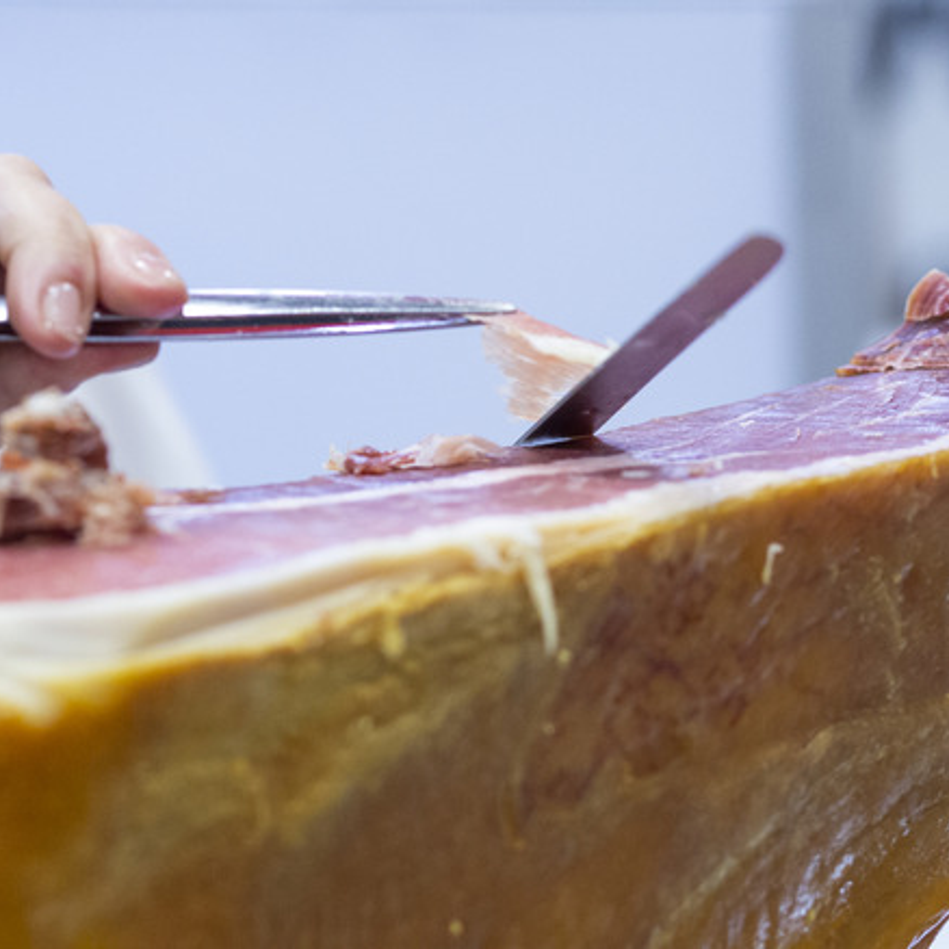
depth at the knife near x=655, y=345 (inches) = 26.9
